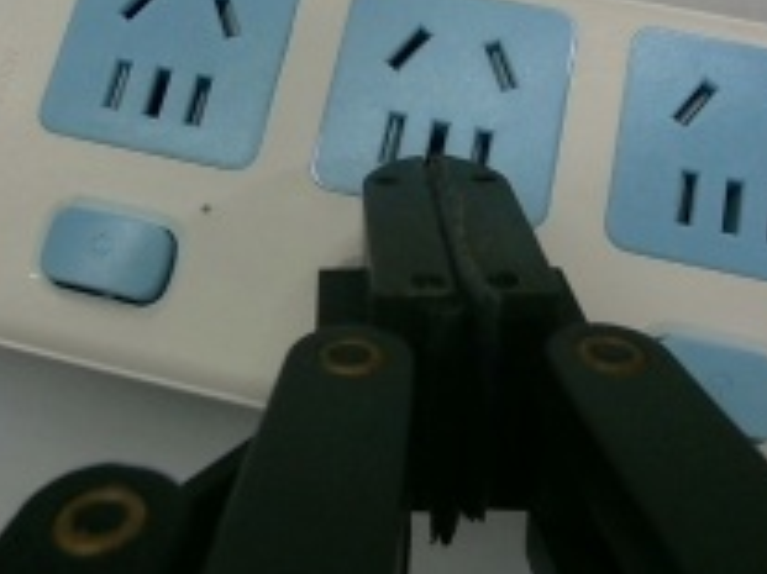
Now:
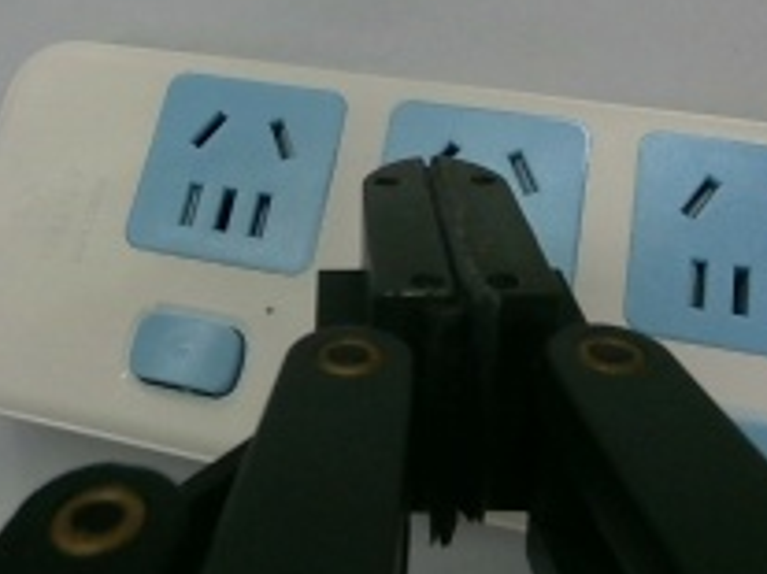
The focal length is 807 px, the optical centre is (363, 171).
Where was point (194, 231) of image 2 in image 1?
[120, 115]
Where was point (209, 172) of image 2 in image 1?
[140, 48]
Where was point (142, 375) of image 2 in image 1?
[55, 277]
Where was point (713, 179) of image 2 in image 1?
[709, 83]
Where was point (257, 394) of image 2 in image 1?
[189, 303]
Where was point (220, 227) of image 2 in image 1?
[151, 112]
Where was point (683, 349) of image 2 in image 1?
[667, 273]
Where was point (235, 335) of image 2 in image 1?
[165, 235]
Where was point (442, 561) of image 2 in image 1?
hidden
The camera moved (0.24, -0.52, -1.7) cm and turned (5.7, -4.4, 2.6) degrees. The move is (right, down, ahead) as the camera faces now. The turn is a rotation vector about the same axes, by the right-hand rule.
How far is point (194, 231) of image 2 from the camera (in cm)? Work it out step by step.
In image 1: (120, 115)
Lens distortion: small
Without the rotation = (120, 115) rotated by (-5.7, 4.4, -2.6) degrees = (186, 205)
Shift in y = 205 - 231 = -26 px
Pixels from centre = 205 - 171 = 34 px
Depth = (focal length · move down - pixels from centre · move ahead) / shift = (807 · (-0.52) - 34 · (-1.7)) / (-26) = (-419.64 - (-57.8)) / (-26) = -361.84 / (-26) = 13.9 cm
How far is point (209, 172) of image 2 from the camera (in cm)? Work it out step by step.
In image 1: (140, 48)
Lens distortion: small
Without the rotation = (140, 48) rotated by (-5.7, 4.4, -2.6) degrees = (204, 139)
Shift in y = 139 - 172 = -33 px
Pixels from centre = 139 - 171 = -32 px
Depth = (focal length · move down - pixels from centre · move ahead) / shift = (807 · (-0.52) - (-32) · (-1.7)) / (-33) = (-419.64 - 54.4) / (-33) = -474.04 / (-33) = 14.4 cm
